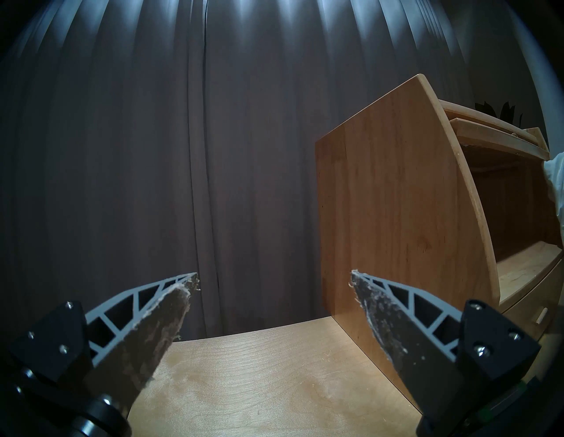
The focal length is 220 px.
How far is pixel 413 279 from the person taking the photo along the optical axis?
0.233 metres

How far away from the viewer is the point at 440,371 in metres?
0.049

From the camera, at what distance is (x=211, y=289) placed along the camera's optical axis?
3.086 ft

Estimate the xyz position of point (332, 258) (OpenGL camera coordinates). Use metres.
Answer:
(0.110, -0.084, -0.432)

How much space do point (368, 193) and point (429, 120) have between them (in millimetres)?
131

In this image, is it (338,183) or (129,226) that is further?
(129,226)

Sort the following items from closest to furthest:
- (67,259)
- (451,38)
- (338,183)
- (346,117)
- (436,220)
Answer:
(436,220) → (338,183) → (67,259) → (346,117) → (451,38)

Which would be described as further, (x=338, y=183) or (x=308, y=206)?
(x=308, y=206)

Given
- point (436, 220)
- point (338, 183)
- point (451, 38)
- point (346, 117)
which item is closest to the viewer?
point (436, 220)

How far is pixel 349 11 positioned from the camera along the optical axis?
3.401 feet

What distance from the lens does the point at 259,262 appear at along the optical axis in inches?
39.00

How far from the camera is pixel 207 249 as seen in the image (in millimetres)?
925

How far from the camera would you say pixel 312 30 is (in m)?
1.019

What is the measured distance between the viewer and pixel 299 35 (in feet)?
3.305

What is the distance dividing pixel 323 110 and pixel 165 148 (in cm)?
76.1

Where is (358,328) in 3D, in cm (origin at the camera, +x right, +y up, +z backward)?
(13.6, -18.9, -34.8)

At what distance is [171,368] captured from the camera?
0.310m

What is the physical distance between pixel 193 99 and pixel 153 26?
1.562 ft

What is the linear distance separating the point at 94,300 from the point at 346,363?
1061 millimetres

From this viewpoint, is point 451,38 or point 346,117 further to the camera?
point 451,38

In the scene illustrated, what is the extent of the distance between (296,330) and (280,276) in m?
0.602

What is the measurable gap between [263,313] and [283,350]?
27.37 inches

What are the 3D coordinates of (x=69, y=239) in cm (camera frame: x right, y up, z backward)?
(-90.9, -9.8, -77.7)
